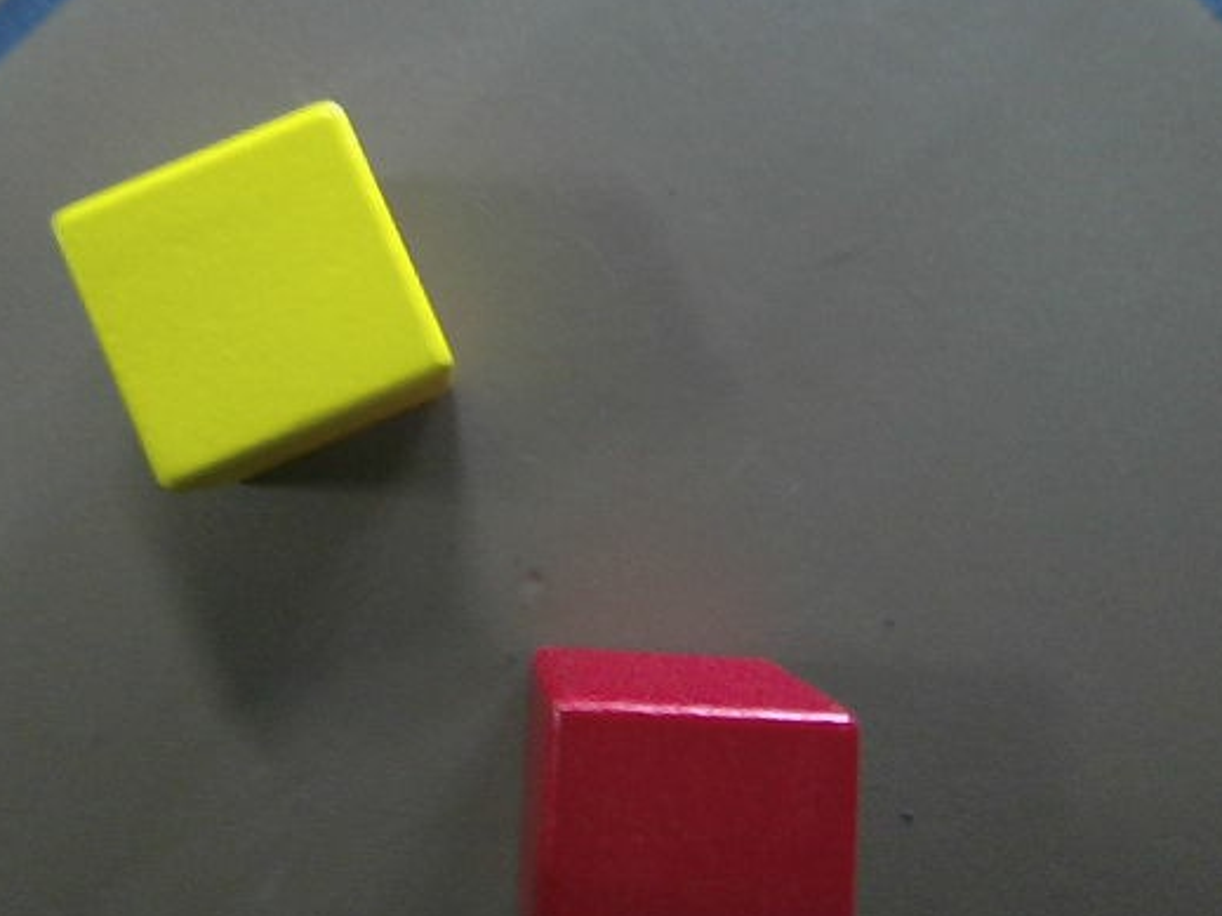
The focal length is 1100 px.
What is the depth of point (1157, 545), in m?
0.223
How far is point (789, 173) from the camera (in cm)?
22.8
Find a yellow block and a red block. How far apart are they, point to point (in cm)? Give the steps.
Yellow block: at (246, 276), depth ≈ 17.3 cm
Red block: at (691, 801), depth ≈ 16.7 cm
Gap across the image ≈ 10.6 cm
Depth gap = 17.3 - 16.7 = 0.6 cm
Straight-line distance = √(gap across the image² + depth gap²) = √(10.6² + 0.6²) = 10.6 cm
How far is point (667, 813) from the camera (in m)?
0.166
